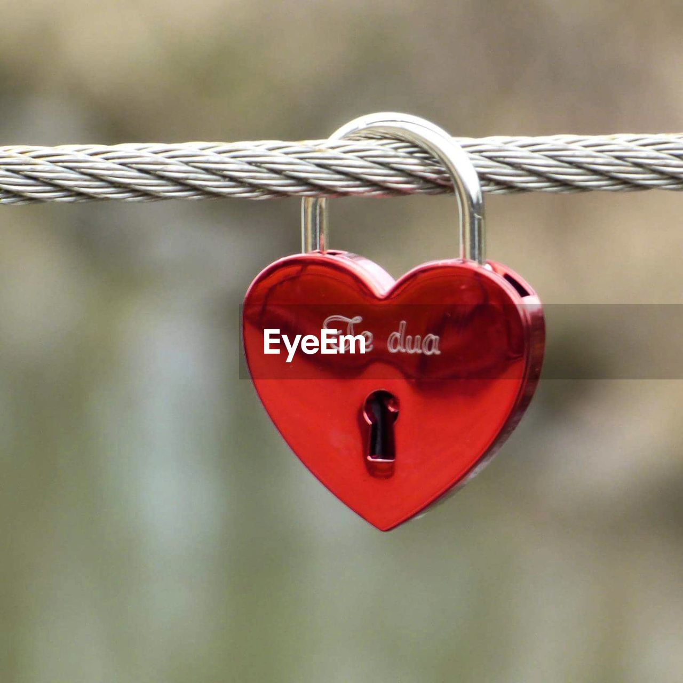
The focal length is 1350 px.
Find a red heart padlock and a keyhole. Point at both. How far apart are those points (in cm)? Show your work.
Red heart padlock: pixel (392, 353), depth: about 19.9 cm
Keyhole: pixel (381, 433), depth: about 20.3 cm
Gap across the image: about 1.2 cm
Depth gap = 20.3 - 19.9 = 0.4 cm
Distance = sqrt(gap across the image^2 + depth gap^2) = sqrt(1.2^2 + 0.4^2) = 1.3 cm
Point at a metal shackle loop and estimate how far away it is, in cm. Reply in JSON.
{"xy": [434, 148], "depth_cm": 19.3}
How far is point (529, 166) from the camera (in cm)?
19.6
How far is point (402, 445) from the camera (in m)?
0.20
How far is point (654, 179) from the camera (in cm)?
19.8
